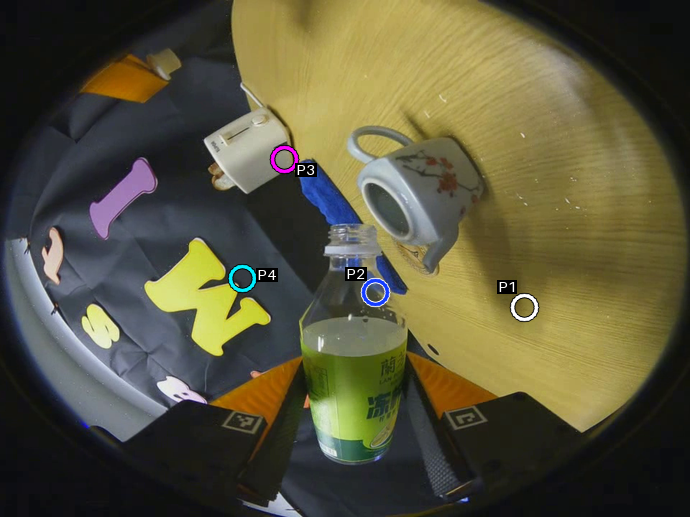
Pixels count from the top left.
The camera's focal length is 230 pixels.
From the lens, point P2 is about 98 mm away.
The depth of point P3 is 414 mm.
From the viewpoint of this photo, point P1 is 169 mm away.
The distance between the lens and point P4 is 550 mm.
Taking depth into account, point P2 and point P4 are 534 mm apart.
